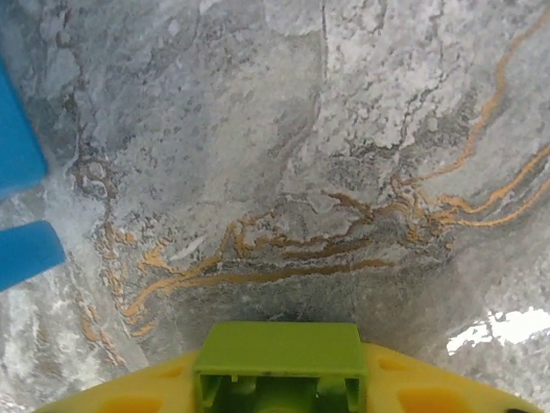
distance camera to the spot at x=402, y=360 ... 8.1 cm
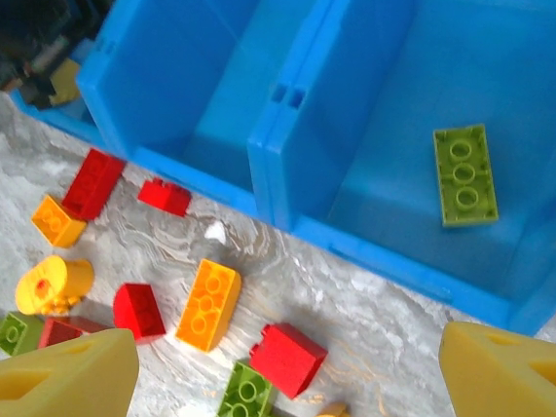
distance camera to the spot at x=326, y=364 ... 27.1 cm
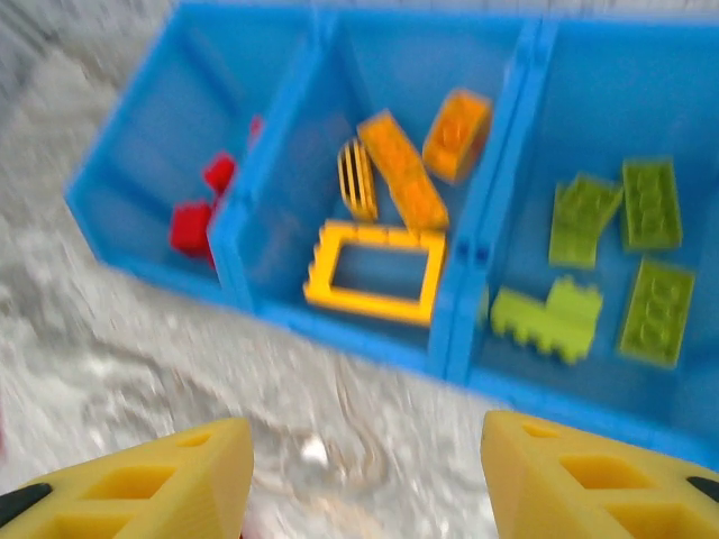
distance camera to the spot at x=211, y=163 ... 43.0 cm
